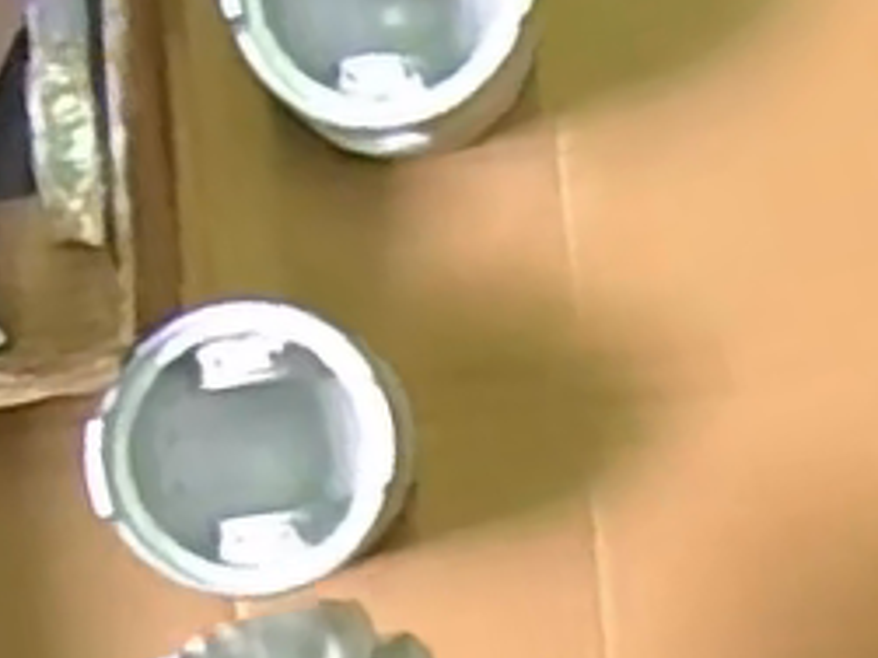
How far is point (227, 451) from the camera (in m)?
0.577
